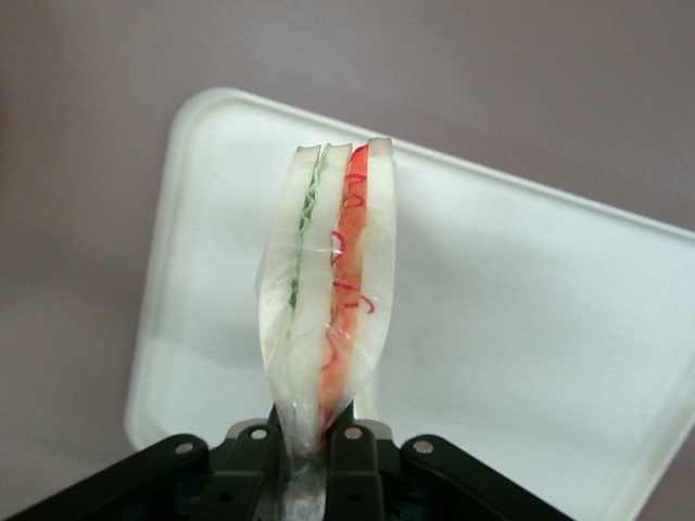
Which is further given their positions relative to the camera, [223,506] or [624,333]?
[624,333]

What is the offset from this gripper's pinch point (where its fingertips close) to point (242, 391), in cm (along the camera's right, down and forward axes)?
(-6.5, 3.7, 13.8)

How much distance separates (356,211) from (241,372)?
0.591 feet

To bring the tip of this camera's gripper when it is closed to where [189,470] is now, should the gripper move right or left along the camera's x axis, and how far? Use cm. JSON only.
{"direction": "left", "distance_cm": 2.8}

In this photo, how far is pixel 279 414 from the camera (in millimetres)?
129

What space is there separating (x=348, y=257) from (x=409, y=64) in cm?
14.6

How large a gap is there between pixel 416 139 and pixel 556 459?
0.256 m

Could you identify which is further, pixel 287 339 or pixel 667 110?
pixel 667 110

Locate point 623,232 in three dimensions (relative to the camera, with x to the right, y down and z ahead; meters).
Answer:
(0.173, -0.021, 0.265)

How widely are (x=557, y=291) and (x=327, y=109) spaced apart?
0.617 feet

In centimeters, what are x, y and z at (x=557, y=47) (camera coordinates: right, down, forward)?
(11.8, -12.4, 23.7)

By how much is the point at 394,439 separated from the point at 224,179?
0.715 feet

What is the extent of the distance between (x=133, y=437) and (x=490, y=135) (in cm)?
32.8

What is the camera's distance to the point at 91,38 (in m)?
0.240

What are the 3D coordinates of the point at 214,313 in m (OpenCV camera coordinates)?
(-0.092, 0.032, 0.285)

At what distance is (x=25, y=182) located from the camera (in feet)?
0.865

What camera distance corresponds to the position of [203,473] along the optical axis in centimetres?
10.7

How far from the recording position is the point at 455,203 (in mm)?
262

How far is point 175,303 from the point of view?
0.283m

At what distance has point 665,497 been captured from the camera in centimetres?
32.1

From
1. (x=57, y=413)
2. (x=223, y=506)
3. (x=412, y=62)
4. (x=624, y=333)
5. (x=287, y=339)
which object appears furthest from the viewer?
(x=57, y=413)

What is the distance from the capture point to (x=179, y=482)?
0.336 feet

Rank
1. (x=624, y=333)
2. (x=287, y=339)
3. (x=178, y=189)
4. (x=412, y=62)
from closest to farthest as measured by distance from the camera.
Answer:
1. (x=287, y=339)
2. (x=412, y=62)
3. (x=178, y=189)
4. (x=624, y=333)

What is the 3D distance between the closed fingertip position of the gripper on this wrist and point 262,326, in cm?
3.9

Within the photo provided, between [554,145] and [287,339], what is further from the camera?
[554,145]

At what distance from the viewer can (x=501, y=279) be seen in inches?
10.82

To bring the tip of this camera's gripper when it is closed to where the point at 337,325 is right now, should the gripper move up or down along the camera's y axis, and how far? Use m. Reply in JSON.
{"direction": "up", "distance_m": 0.033}
